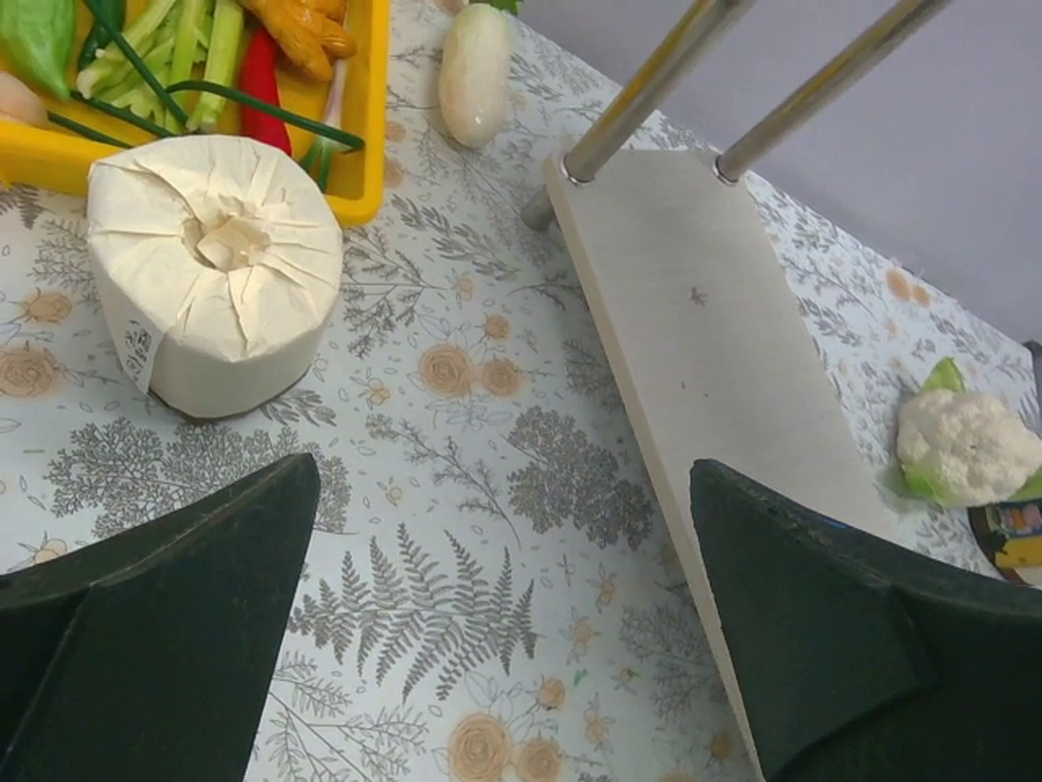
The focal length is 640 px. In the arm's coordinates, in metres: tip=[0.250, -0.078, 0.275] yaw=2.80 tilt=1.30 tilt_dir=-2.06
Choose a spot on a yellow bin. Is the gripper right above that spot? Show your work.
Yellow bin: pixel (44, 158)
Where the gripper would land: (299, 580)
Offset right in the picture ~ -0.161 m
Offset up in the picture ~ 0.193 m
Picture right, in the arm's axes = (cos(yaw), sin(yaw)) = (cos(2.80), sin(2.80)) = (-0.942, 0.335)
Picture up, in the arm's axes = (-sin(yaw), cos(yaw)) = (-0.335, -0.942)
Move = offset right * picture right + offset up * picture up = -0.161 * (-0.942, 0.335) + 0.193 * (-0.335, -0.942) = (0.087, -0.236) m
Goal = tip + move = (0.250, -0.078) + (0.087, -0.236) = (0.337, -0.314) m
Length of the move = sqrt(0.087**2 + (-0.236)**2) = 0.252 m
Lined up (within 0.02 m)? 0.252 >= 0.02, so no
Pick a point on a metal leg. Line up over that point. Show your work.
Metal leg: pixel (645, 82)
Where the gripper would land: (299, 580)
Offset right in the picture ~ 0.137 m
Offset up in the picture ~ 0.281 m
Picture right, in the arm's axes = (cos(yaw), sin(yaw)) = (cos(2.80), sin(2.80)) = (-0.942, 0.335)
Picture up, in the arm's axes = (-sin(yaw), cos(yaw)) = (-0.335, -0.942)
Move = offset right * picture right + offset up * picture up = 0.137 * (-0.942, 0.335) + 0.281 * (-0.335, -0.942) = (-0.223, -0.219) m
Goal = tip + move = (0.250, -0.078) + (-0.223, -0.219) = (0.027, -0.297) m
Length of the move = sqrt((-0.223)**2 + (-0.219)**2) = 0.313 m
Lined up already (within 0.02 m)? 0.313 >= 0.02, so no
